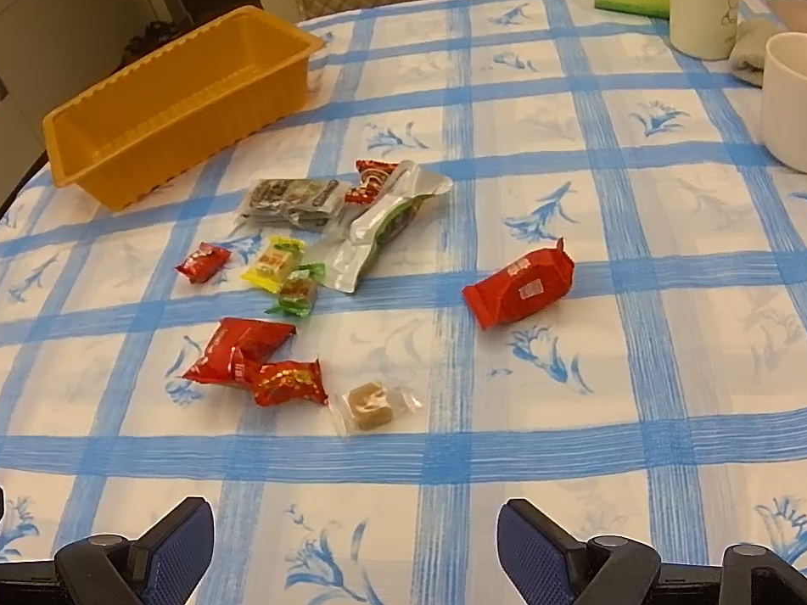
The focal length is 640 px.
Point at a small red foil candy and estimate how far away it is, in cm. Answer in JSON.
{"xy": [538, 278], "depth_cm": 34.3}
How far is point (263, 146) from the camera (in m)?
0.555
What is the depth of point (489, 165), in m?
0.456
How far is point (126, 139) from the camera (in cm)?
65.7
